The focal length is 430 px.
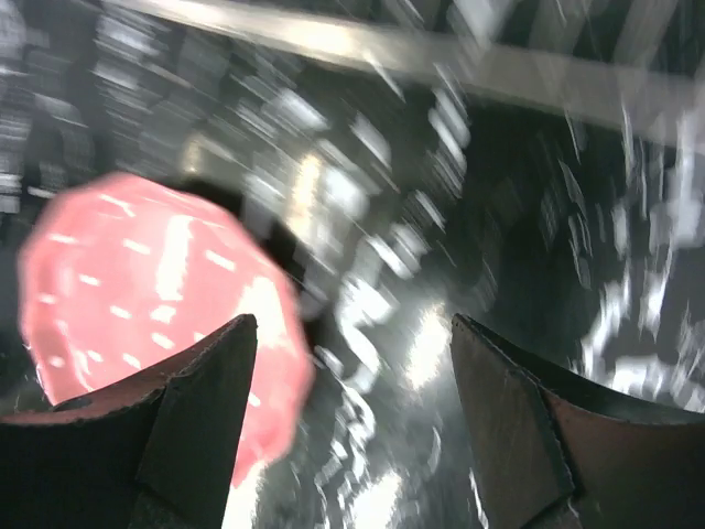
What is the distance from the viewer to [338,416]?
0.259 meters

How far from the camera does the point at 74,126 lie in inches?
10.44

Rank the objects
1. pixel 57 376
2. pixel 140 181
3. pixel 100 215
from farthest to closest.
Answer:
pixel 57 376 > pixel 100 215 > pixel 140 181

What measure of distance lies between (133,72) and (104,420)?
24.6cm

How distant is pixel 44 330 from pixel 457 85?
297 millimetres

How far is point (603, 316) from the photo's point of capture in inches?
8.18

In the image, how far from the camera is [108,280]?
0.889ft

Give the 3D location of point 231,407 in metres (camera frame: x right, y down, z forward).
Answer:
(-0.035, 0.039, 0.120)

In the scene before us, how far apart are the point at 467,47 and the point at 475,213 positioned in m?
0.077

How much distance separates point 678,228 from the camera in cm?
19.2

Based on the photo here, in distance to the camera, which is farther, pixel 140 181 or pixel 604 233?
pixel 140 181

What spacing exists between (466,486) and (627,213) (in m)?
0.170

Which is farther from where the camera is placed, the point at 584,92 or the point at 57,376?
the point at 57,376

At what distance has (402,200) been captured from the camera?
222mm

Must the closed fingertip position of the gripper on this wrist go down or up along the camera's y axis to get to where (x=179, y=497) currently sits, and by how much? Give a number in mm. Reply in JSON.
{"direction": "down", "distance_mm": 26}

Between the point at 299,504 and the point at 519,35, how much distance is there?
0.972ft

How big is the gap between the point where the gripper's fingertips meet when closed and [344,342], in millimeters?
101

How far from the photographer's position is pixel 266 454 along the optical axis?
24.9 centimetres

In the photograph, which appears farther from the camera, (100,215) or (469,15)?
(100,215)

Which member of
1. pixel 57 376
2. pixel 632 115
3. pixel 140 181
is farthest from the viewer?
pixel 57 376

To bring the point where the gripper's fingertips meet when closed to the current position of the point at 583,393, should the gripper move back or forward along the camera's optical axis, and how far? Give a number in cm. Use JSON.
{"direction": "back", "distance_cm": 6.9}

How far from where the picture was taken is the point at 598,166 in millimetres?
195

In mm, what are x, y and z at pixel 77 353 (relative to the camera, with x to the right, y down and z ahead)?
(-191, 57, 292)

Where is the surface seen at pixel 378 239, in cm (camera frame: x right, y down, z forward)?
(1.1, -1.6, 22.9)

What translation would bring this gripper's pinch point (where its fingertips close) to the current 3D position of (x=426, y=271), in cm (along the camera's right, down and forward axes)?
(3.8, -1.8, 7.7)

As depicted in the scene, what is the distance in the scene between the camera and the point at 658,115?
185mm

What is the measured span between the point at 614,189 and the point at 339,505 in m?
0.240
